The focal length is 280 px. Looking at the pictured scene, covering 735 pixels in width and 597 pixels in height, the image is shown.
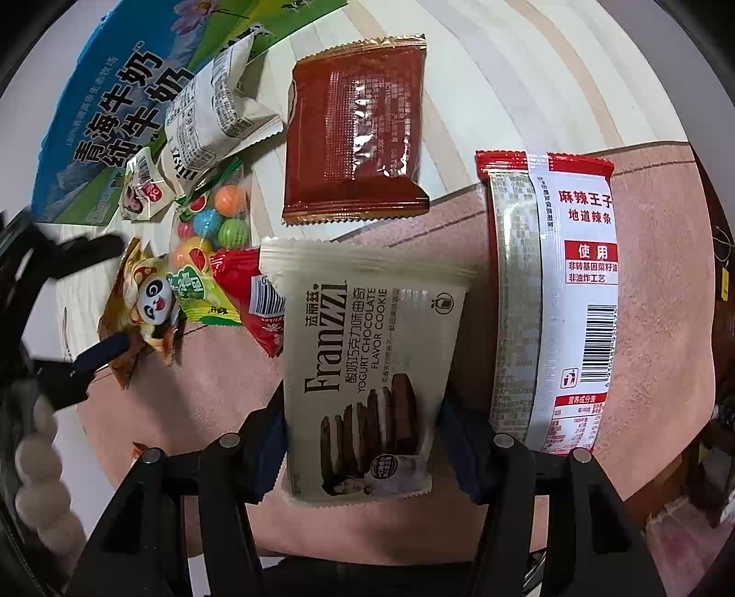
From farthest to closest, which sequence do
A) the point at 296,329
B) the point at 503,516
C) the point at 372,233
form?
the point at 372,233
the point at 296,329
the point at 503,516

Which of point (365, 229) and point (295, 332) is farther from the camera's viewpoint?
point (365, 229)

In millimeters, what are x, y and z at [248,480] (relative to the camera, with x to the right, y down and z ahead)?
(-29, 42, 56)

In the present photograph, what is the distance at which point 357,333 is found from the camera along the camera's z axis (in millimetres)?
82

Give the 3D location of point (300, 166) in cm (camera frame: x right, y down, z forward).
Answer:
(-2.8, -5.9, 10.3)

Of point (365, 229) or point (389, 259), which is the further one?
point (365, 229)

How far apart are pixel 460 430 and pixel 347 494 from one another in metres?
0.049

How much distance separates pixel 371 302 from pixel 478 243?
1.88 inches

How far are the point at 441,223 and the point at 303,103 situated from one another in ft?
0.257

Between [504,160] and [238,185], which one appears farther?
[238,185]

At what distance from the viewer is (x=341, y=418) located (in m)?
0.086

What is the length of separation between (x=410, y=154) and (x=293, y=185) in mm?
49

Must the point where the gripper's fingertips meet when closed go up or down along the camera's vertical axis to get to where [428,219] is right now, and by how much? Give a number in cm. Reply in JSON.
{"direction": "up", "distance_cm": 7.0}

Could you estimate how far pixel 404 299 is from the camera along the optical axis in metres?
0.082

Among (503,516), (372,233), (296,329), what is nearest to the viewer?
(503,516)

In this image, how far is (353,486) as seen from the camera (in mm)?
89

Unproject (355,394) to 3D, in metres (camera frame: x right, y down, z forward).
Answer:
(-0.004, 0.026, 0.086)

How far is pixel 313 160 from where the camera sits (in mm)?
101

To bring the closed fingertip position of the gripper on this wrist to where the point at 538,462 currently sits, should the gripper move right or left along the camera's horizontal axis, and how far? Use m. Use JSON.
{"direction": "right", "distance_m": 0.047}

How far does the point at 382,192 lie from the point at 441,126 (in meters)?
0.037

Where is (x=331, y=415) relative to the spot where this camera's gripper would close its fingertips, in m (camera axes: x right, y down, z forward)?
(-0.013, -0.003, -0.044)

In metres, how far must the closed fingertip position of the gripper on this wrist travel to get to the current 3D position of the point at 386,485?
0.048

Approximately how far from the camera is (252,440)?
2.70 inches

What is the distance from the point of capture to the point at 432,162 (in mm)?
95

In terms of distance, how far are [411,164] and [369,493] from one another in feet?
0.409

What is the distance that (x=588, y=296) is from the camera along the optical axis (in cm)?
7.5

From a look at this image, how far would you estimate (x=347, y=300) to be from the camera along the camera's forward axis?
0.077m
